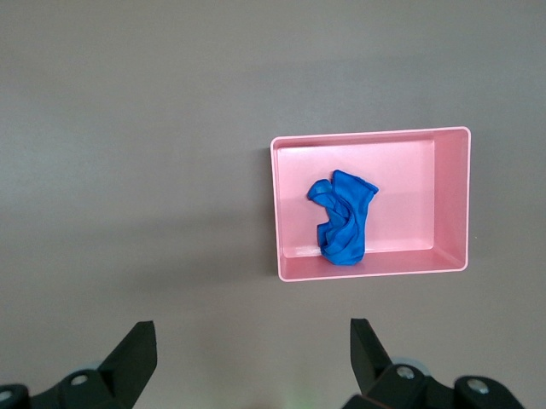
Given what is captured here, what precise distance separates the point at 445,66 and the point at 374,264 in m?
0.385

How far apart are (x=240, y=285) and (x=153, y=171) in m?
0.279

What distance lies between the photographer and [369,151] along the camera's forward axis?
0.623 meters

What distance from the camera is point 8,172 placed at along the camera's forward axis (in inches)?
24.72

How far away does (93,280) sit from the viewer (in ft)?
2.160

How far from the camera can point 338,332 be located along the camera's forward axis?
2.209 feet

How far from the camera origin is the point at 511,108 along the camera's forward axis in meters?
0.608

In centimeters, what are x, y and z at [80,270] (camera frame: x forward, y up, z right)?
(65.5, -13.0, -38.9)

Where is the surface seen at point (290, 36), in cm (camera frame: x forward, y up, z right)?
(59.2, 30.6, 2.8)

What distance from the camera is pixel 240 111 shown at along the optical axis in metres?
0.611

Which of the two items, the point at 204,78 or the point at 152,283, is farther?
the point at 152,283

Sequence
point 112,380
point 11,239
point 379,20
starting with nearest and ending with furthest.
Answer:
point 112,380
point 379,20
point 11,239

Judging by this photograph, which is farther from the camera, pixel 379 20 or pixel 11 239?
pixel 11 239

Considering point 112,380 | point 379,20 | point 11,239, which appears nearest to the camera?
point 112,380

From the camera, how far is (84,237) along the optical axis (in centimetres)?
64.6

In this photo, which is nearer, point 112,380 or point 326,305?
point 112,380

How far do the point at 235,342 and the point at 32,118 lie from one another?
0.586 m

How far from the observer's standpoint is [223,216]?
0.639 m

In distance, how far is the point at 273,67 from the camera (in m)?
0.600

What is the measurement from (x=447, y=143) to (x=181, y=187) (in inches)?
19.35

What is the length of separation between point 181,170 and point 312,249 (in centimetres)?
29.5

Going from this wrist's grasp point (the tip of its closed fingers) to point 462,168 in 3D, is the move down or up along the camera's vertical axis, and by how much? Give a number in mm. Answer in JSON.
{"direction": "up", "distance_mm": 122}

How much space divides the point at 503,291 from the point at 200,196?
0.634 metres

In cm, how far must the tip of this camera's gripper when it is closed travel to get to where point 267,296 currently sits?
51.4

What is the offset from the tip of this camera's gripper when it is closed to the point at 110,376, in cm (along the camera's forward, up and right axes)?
(-5.0, 0.0, -4.6)

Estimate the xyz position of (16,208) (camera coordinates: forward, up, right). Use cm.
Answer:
(63.8, -0.5, -50.4)

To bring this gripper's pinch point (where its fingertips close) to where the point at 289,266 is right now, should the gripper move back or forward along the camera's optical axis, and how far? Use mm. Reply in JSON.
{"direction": "forward", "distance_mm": 452}
